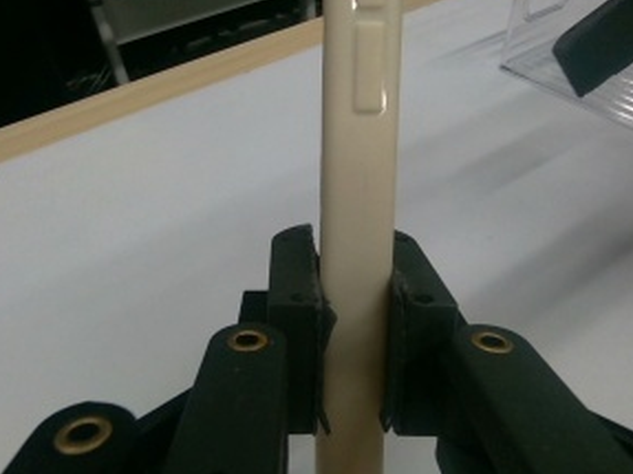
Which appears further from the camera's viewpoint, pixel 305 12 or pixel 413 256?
pixel 305 12

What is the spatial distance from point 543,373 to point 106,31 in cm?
164.0

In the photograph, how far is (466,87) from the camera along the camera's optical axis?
1.171 ft

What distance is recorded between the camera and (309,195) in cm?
28.2

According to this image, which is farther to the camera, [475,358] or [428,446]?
[428,446]

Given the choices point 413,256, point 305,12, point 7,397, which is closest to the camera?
point 413,256

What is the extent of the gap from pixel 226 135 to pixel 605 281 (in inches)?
9.49

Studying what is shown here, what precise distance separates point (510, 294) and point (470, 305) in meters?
0.020

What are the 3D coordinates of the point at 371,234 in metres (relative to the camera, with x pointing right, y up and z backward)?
(0.009, 0.000, -0.084)

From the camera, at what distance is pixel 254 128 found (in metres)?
0.333

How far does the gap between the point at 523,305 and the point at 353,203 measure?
0.552ft

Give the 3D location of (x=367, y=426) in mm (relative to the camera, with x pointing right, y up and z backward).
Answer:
(9, -35, -88)

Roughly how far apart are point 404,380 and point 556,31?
403 mm

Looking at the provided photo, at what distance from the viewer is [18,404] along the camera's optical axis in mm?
200

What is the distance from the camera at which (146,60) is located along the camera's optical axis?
1601 mm

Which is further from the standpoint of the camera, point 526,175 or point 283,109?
point 283,109

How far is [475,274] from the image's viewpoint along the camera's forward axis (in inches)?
9.27

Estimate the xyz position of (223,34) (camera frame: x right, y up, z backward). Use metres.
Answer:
(-0.351, 0.765, -1.786)

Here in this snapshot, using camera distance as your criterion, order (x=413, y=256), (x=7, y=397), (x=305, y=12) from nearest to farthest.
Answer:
(x=413, y=256) → (x=7, y=397) → (x=305, y=12)

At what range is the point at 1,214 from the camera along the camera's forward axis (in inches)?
11.28

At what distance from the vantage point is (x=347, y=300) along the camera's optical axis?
0.086 meters

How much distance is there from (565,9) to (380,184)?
0.389 meters

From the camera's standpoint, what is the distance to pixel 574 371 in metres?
0.198
